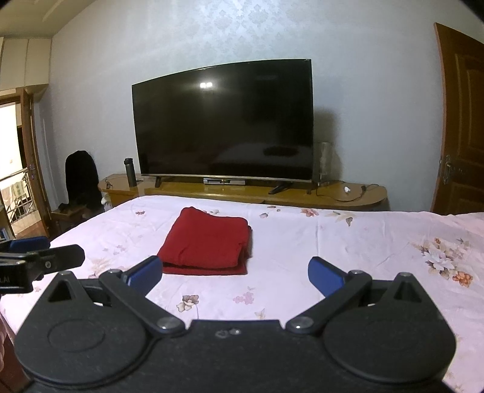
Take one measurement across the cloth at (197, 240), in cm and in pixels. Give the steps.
True size ≈ 23.0 cm
Endpoints: (165, 239), (248, 244)
Apparent size = √((248 − 165)² + (244 − 239)²) = 83 px
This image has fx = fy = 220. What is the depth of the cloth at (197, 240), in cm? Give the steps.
Distance = focal length × true size / apparent size = 220 × 23.0 / 83 = 61.0 cm
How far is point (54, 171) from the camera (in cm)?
226.4
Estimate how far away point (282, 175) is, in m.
1.247
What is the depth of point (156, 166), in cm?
145.6
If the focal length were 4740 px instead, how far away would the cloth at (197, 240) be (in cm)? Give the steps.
Distance = focal length × true size / apparent size = 4740 × 23.0 / 83 = 1313.5 cm
